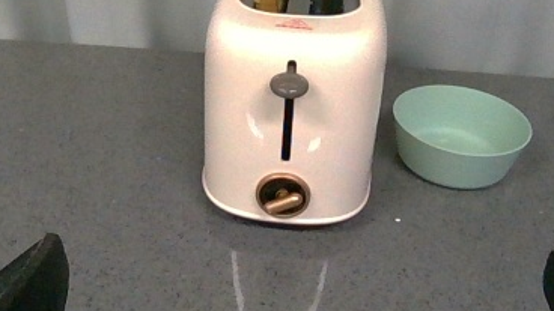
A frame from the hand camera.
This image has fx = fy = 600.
<question>fingers to the white toaster at pixel (294, 78) how far</question>
<answer>10.9 inches.</answer>
